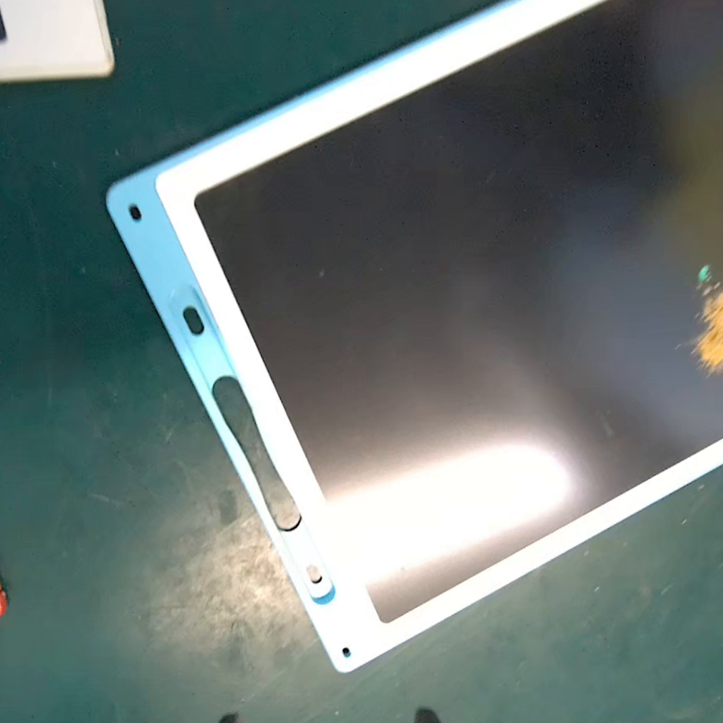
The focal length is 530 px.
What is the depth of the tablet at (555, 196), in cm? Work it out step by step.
Physical size ≈ 19.8 cm
Opposite edges: (467, 20), (695, 478)
Size in the image = √((695 - 467)² + (478 - 20)²) = 512 px
Distance = focal length · physical size / size in the image = 530 · 19.8 / 512 = 20.5 cm
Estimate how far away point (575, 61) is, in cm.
18.3
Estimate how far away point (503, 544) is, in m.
0.225
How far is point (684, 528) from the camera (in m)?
0.242
